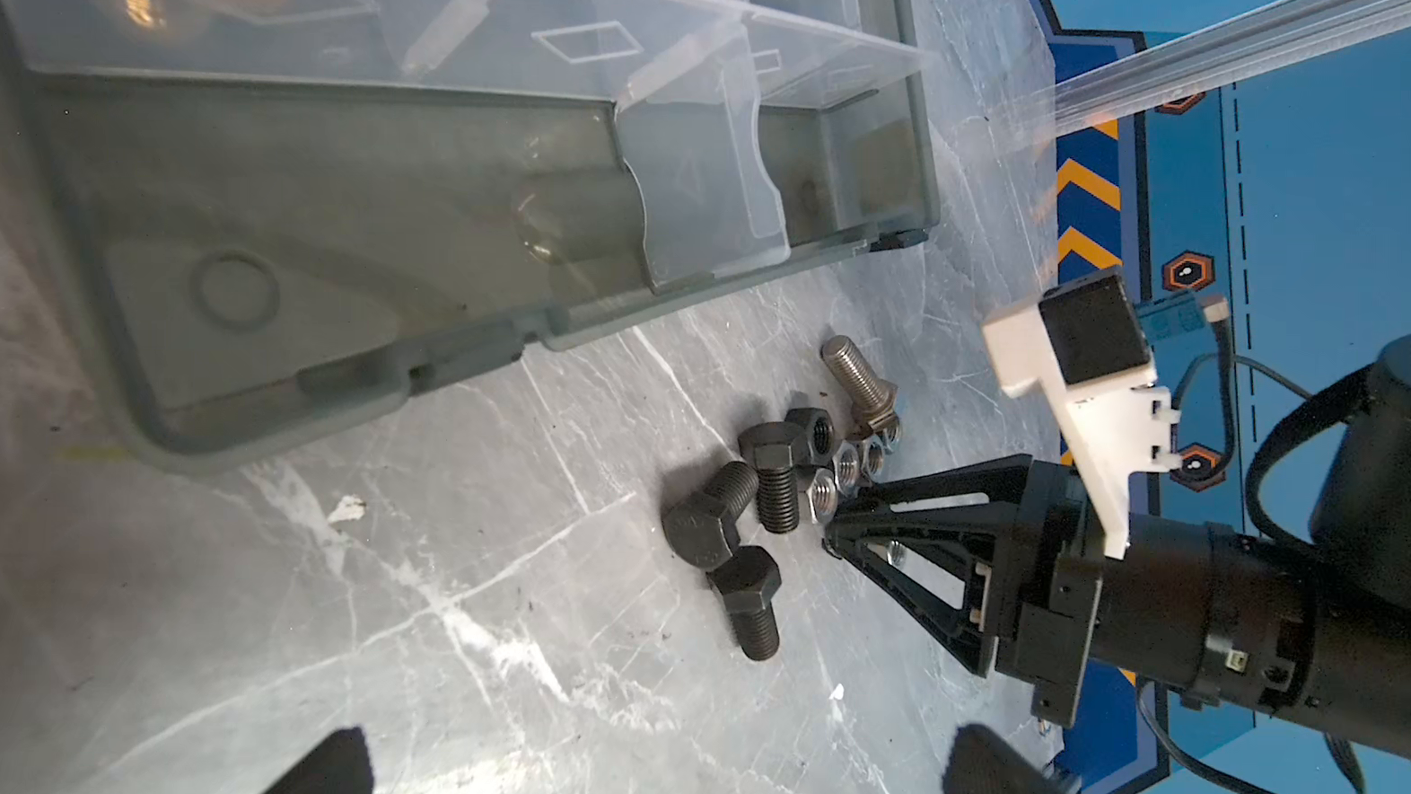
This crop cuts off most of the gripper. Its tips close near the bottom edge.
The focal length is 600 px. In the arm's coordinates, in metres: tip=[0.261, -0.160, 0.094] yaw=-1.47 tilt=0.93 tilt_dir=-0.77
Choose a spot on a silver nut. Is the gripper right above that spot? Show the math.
Silver nut: at (818, 486)
Where the gripper would land: (417, 653)
Offset right in the picture: about 0.179 m
Offset up in the picture: about 0.035 m
Picture right, in the arm's axes = (cos(yaw), sin(yaw)) = (cos(-1.47), sin(-1.47)) = (0.101, -0.995)
Picture up, in the arm's axes = (-sin(yaw), cos(yaw)) = (0.995, 0.101)
Move = offset right * picture right + offset up * picture up = 0.179 * (0.101, -0.995) + 0.035 * (0.995, 0.101) = (0.053, -0.175) m
Goal = tip + move = (0.261, -0.160) + (0.053, -0.175) = (0.314, -0.335) m
Length of the move = sqrt(0.053^2 + (-0.175)^2) = 0.183 m
Lined up (within 0.02 m)? 0.183 >= 0.02, so no
